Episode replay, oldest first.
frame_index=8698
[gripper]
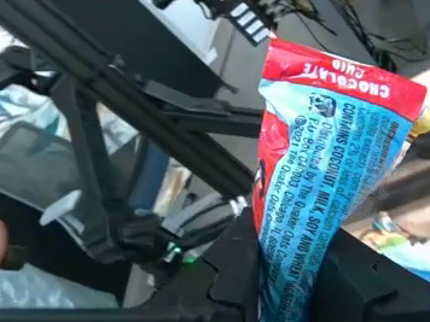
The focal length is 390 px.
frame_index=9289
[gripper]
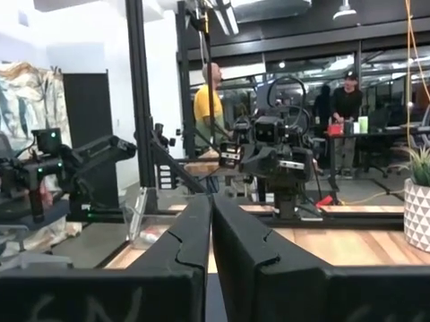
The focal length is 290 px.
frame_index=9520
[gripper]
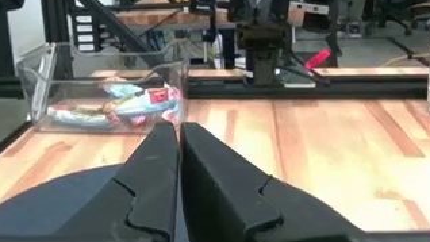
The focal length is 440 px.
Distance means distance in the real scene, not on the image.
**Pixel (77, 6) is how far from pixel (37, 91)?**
8.1 inches

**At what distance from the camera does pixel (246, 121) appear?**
26.9 inches

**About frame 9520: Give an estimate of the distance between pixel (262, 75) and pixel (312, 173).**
10.6 inches

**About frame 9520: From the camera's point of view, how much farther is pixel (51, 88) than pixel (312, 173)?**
5.3 inches

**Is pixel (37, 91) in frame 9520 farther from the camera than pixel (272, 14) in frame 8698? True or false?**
false

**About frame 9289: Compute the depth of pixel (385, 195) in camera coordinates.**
147.3 inches

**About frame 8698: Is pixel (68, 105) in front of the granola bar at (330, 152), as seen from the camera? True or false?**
false

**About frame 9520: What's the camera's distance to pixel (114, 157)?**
22.3 inches

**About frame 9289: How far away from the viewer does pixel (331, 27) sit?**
175.6 inches

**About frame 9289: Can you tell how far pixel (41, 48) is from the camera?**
119.2 inches

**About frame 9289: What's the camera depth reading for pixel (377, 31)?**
172.0 inches

